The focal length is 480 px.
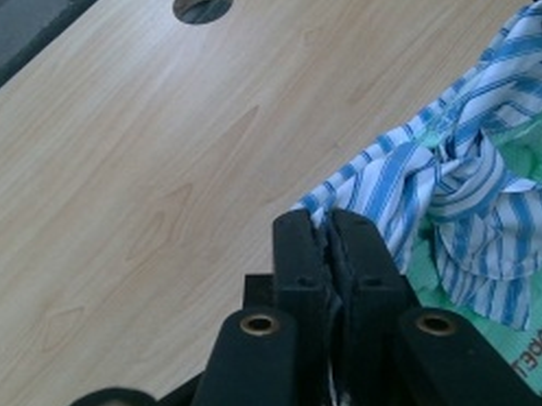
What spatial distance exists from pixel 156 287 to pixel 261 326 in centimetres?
21.4

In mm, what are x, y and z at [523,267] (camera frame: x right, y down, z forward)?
(74, 19, 137)

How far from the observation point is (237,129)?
319mm

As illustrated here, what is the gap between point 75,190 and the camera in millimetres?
314

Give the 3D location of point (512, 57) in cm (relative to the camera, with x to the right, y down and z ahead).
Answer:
(6.6, -4.0, 13.1)

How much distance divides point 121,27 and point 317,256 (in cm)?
35.3

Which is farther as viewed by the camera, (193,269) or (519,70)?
(193,269)

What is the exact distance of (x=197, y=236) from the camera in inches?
11.26

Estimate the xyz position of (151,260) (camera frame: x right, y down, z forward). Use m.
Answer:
(-0.071, 0.035, 0.282)

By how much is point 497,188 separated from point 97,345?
227 mm

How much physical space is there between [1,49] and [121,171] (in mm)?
1124

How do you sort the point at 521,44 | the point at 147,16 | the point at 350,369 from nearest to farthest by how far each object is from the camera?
the point at 350,369, the point at 521,44, the point at 147,16

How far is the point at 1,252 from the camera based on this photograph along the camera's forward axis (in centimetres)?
29.9

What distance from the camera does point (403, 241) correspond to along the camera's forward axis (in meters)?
0.100

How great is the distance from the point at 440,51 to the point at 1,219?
1.033 ft

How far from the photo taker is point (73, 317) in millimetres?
272

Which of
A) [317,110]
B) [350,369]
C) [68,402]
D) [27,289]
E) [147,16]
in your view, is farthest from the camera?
[147,16]

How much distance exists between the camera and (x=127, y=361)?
256mm

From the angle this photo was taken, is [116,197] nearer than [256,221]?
No

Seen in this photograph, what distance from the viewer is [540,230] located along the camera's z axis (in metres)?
0.127

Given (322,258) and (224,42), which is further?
(224,42)

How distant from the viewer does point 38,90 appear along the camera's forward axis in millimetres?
360

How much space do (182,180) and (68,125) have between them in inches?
4.02
